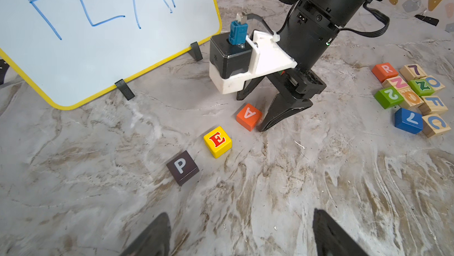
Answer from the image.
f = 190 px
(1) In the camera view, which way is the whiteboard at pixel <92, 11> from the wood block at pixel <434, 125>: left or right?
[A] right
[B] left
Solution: [B]
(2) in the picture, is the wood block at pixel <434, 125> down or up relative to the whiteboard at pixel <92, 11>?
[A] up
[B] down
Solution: [B]
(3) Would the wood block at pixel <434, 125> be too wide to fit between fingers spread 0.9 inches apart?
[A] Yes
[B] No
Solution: [A]
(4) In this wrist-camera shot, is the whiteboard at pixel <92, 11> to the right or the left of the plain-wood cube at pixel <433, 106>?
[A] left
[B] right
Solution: [A]
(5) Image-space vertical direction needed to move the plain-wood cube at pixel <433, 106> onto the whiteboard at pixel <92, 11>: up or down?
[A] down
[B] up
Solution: [B]
